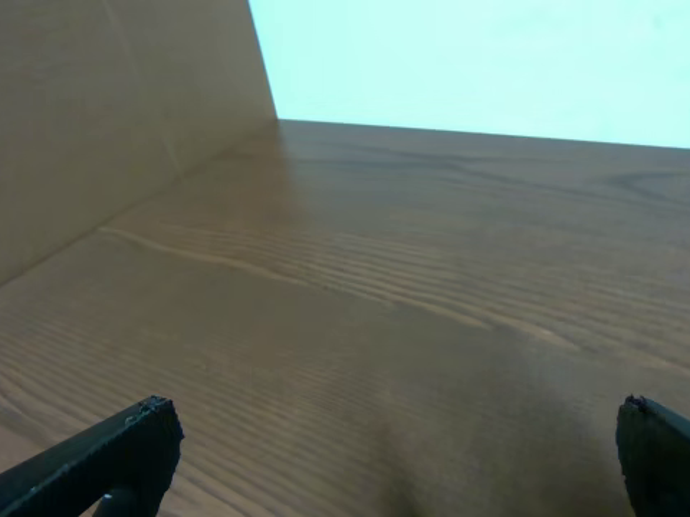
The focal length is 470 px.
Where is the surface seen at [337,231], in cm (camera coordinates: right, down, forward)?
(-0.7, -2.7, 47.0)

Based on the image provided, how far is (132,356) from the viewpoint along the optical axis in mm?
371

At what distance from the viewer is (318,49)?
2.161 feet

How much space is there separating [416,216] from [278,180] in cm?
20.5

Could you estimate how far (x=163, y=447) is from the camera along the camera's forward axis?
0.310 feet

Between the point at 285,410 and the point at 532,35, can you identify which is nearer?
the point at 285,410

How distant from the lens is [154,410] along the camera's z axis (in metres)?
0.092

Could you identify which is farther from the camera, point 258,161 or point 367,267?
point 258,161

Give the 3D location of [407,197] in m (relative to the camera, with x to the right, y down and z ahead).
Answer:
(0.068, -0.066, 0.503)

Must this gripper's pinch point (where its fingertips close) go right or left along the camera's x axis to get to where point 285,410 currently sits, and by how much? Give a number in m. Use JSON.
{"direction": "left", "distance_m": 0.046}

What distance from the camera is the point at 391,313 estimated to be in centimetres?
35.9

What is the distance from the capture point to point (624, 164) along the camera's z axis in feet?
1.601

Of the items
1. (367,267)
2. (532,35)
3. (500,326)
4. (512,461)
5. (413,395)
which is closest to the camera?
(512,461)

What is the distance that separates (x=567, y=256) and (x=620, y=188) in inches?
5.38

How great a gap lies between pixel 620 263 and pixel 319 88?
497 millimetres

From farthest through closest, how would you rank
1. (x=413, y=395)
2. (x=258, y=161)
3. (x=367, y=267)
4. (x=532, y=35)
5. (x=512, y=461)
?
(x=258, y=161) → (x=532, y=35) → (x=367, y=267) → (x=413, y=395) → (x=512, y=461)

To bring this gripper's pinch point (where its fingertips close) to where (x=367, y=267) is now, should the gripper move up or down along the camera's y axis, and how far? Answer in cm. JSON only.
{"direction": "up", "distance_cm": 2.6}

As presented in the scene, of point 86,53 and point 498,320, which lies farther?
point 86,53

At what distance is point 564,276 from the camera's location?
0.358 metres

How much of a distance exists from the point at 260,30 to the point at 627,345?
24.95 inches

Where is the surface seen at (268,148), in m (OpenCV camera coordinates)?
(-0.109, -0.158, 0.687)

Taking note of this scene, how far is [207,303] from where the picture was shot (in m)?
0.410

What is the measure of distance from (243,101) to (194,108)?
0.090 m

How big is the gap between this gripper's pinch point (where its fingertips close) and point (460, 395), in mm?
209

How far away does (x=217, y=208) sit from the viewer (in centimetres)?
55.5

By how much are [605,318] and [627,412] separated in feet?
0.862

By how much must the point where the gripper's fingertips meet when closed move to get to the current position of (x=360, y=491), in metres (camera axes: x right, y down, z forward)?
(-0.001, 0.091, 0.155)
